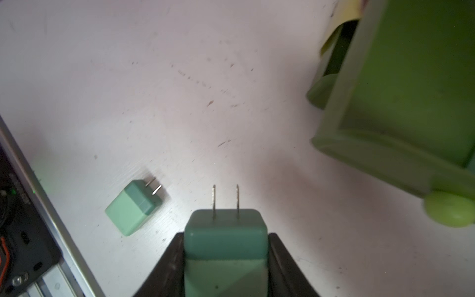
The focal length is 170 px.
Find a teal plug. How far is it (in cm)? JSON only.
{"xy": [225, 240], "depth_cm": 7.4}
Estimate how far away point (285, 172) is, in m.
0.21
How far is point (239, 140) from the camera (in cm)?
21.8
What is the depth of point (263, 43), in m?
0.24
